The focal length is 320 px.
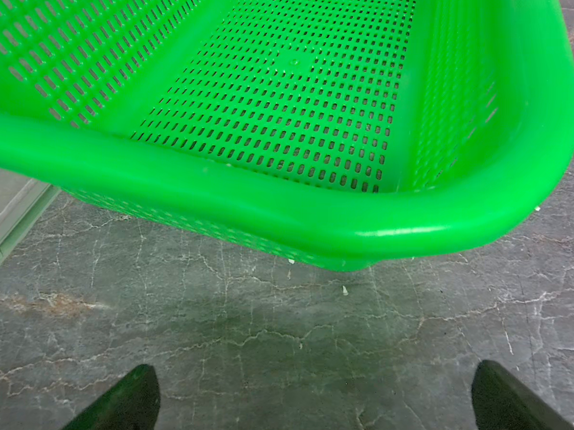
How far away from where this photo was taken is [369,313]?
0.509 feet

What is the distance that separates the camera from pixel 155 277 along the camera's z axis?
177mm

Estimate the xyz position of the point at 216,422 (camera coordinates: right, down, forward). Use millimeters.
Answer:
(-28, 80, 138)

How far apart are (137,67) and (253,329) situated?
191 mm

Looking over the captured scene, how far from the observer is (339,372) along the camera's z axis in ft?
0.468

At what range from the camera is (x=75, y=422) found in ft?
0.250

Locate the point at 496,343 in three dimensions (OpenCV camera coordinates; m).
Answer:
(0.098, 0.056, 0.142)

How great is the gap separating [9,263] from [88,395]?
3.59 inches

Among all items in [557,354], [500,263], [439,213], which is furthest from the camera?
[500,263]

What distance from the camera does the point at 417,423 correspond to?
12.9 centimetres

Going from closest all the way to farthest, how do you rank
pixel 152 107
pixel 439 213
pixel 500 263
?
1. pixel 439 213
2. pixel 500 263
3. pixel 152 107

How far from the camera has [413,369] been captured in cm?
14.0

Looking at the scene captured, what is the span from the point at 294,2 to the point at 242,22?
0.054m

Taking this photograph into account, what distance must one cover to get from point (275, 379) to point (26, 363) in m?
0.115

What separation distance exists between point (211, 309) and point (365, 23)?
0.816ft

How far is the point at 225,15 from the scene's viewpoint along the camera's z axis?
0.288 meters

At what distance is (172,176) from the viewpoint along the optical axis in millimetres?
83

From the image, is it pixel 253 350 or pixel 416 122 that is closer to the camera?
pixel 253 350

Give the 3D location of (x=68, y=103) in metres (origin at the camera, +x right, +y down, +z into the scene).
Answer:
(-0.126, -0.061, 0.198)

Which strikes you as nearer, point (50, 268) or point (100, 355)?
point (100, 355)

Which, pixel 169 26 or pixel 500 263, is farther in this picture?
pixel 169 26

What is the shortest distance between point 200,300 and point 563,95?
0.162m

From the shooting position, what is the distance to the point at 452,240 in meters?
0.069
